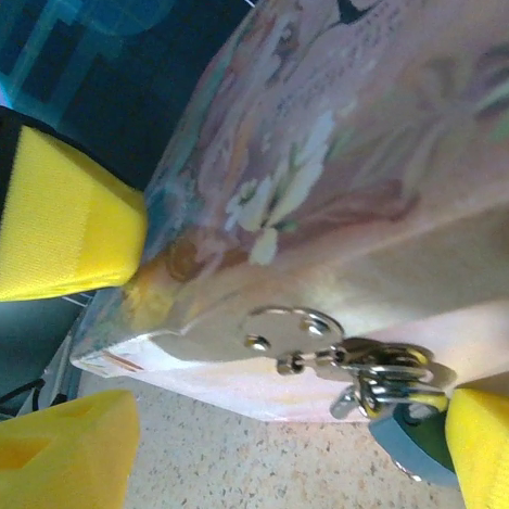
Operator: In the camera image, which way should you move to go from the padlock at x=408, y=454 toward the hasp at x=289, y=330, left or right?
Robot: left
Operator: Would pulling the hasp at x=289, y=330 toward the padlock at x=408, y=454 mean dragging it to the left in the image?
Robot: no
